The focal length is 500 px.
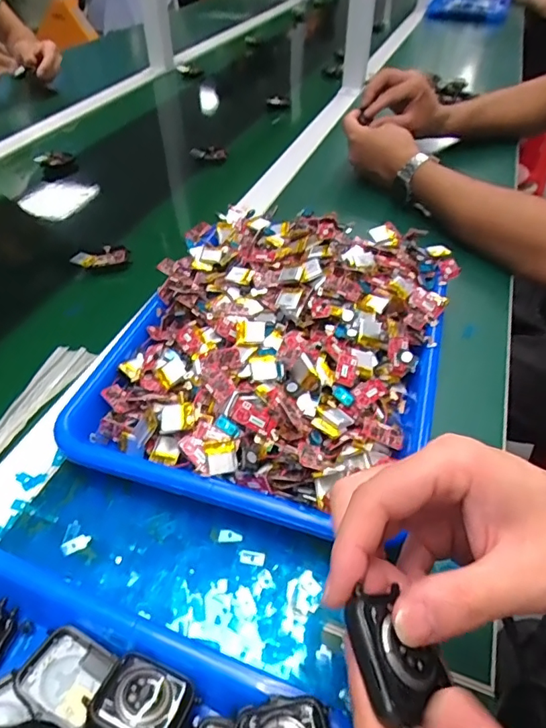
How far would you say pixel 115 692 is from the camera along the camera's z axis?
0.756 ft

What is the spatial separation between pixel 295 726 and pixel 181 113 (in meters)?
1.222

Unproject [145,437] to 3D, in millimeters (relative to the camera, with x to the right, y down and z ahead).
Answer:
(-85, 49, 333)

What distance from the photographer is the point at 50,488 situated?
34.4 cm

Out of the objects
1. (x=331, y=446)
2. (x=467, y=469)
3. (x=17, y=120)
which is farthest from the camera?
(x=17, y=120)

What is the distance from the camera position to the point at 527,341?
0.707 m

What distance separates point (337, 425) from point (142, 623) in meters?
0.163

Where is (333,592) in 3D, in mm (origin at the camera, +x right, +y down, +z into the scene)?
(23, 88, 192)

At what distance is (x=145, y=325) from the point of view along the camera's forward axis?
1.385 ft

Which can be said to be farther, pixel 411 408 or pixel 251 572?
pixel 411 408

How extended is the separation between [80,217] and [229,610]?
136.9cm

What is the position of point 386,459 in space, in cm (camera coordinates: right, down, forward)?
(7.8, 6.6, 34.1)

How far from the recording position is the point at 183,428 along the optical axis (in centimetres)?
32.6

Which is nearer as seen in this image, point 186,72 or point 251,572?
point 251,572

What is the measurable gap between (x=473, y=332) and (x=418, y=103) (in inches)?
13.20

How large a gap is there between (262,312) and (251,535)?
17.7cm

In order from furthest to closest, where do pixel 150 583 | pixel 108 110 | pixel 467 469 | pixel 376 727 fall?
1. pixel 108 110
2. pixel 150 583
3. pixel 467 469
4. pixel 376 727

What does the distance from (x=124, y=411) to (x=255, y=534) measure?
0.127m

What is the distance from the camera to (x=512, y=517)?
198mm

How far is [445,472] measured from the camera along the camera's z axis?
0.203 meters

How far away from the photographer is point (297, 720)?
0.722ft

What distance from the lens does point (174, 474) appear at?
12.43 inches

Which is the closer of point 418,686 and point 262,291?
point 418,686
